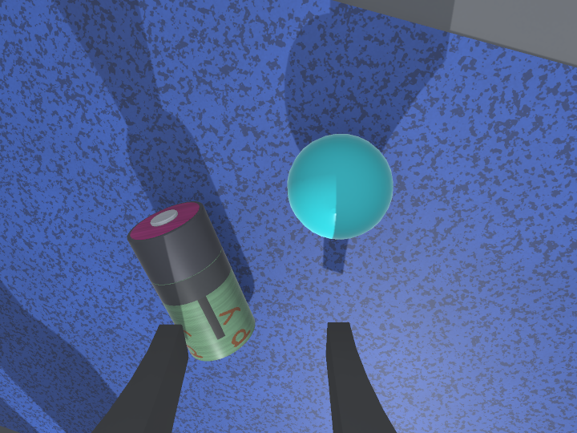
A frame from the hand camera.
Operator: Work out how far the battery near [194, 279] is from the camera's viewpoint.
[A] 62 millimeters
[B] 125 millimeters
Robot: B
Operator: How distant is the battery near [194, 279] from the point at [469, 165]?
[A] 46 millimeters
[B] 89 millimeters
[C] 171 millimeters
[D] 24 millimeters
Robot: B
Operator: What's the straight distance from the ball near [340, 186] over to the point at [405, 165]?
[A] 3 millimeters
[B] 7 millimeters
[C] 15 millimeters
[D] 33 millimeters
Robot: D
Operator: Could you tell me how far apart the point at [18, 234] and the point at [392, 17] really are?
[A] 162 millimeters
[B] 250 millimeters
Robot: A
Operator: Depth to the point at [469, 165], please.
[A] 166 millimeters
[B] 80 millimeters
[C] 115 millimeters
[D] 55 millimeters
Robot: C
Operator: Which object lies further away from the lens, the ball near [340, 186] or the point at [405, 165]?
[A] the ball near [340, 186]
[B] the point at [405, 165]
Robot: B
